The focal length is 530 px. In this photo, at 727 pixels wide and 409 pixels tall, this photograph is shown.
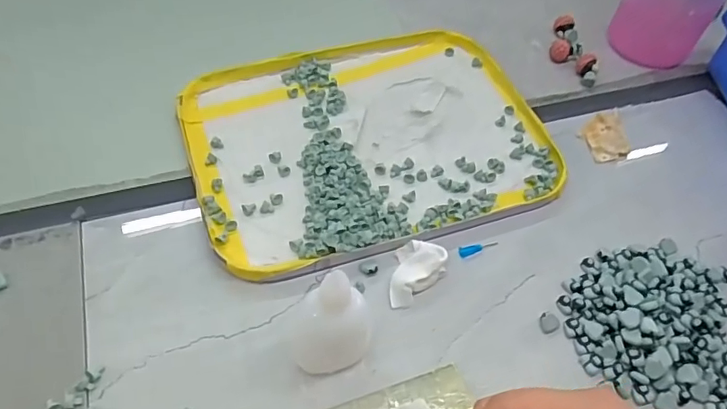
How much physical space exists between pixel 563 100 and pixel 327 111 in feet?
0.700

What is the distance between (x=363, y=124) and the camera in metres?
0.430

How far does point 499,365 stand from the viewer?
1.046 ft

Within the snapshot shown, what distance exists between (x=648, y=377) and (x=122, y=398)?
11.98 inches

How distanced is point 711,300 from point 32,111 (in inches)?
22.54

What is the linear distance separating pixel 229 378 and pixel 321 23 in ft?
1.527

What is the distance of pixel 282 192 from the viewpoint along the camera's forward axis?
0.385m

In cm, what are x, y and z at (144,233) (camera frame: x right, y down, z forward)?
(-14.9, 2.0, 36.0)

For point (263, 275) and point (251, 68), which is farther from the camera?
point (251, 68)

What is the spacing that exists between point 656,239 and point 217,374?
315 millimetres

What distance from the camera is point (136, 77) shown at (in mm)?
571

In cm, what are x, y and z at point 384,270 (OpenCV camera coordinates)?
(1.4, 4.4, 35.6)

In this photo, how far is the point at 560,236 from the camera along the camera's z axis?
0.384 m

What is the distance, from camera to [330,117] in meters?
0.434

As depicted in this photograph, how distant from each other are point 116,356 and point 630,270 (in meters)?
0.331

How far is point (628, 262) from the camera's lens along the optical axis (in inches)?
14.29

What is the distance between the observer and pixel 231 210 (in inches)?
14.66

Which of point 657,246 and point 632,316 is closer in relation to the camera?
point 632,316

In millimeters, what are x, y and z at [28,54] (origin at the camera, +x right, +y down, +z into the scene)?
(-326, -147, 516)

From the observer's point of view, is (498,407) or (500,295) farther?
(500,295)

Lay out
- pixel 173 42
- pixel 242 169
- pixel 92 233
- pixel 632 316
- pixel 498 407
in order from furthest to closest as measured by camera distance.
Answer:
pixel 173 42 → pixel 242 169 → pixel 92 233 → pixel 632 316 → pixel 498 407

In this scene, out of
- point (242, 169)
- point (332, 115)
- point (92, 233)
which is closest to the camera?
point (92, 233)

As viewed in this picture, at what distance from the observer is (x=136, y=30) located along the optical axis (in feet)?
1.913
